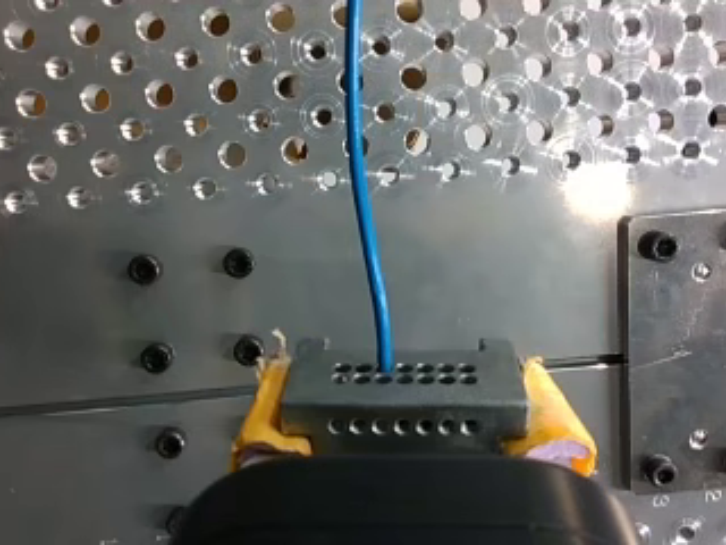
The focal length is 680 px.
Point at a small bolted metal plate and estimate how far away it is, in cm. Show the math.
Pixel: (695, 287)
Endpoints: (697, 212), (697, 489)
Apparent size = 489 − 212 = 277 px
Real size ≈ 9.9 cm
Depth = focal length × real size / apparent size = 680 × 9.9 / 277 = 24.3 cm
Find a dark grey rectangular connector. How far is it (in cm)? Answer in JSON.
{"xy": [445, 405], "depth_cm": 11.1}
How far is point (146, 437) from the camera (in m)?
0.237
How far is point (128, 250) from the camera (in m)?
0.225
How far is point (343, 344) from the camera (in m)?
0.234
